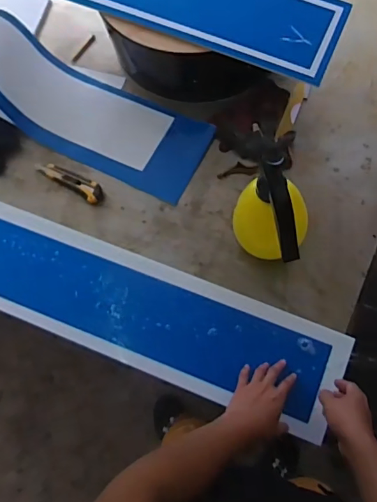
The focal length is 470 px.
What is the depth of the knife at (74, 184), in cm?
97.9
